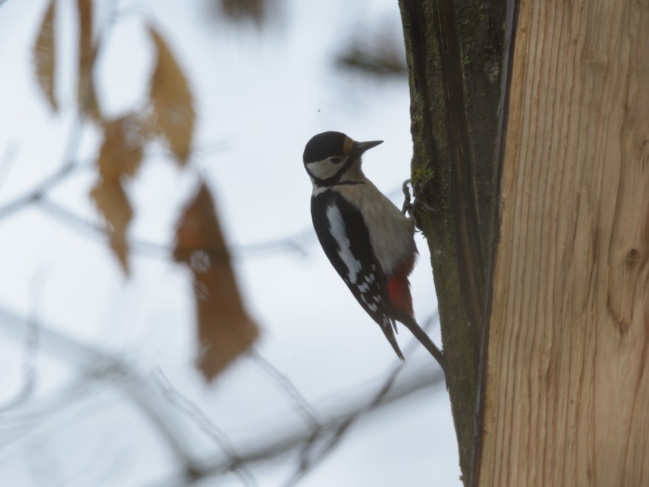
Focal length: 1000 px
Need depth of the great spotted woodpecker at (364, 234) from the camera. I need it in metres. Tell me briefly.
Roughly 0.871 metres from the viewpoint.
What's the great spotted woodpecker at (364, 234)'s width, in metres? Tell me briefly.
Somewhere near 0.077 metres.
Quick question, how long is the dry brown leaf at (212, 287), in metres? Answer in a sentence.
I'd say 0.122 metres.
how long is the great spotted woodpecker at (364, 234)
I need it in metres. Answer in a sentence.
It measures roughly 0.234 metres.
